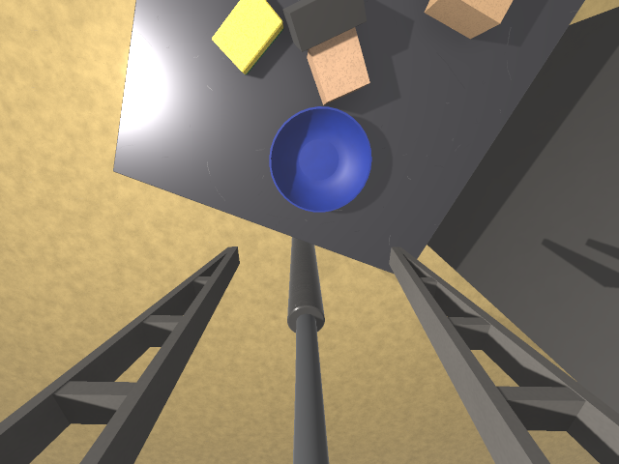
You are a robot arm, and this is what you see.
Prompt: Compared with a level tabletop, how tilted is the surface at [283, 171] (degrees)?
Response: 47

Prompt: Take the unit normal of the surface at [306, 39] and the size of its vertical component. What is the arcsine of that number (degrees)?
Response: 67

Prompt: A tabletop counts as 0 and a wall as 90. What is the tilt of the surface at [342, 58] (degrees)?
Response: 0

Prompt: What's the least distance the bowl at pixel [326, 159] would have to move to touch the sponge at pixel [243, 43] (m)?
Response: 0.098

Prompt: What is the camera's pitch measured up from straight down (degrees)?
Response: 23

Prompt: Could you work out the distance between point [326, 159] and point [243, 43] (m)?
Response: 0.219

